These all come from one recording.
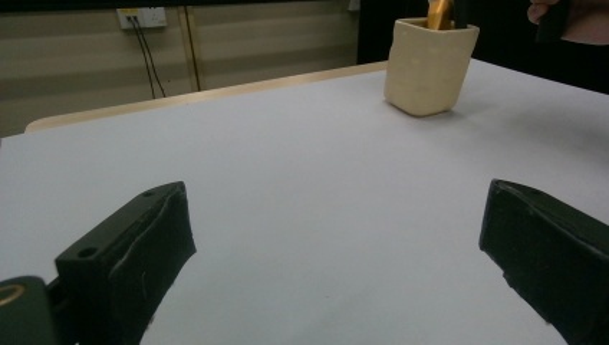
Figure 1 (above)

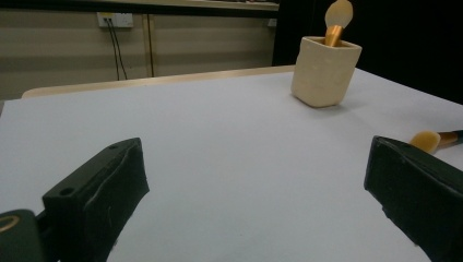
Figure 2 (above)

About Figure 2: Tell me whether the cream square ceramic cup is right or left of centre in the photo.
Right
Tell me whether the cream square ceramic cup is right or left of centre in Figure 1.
Right
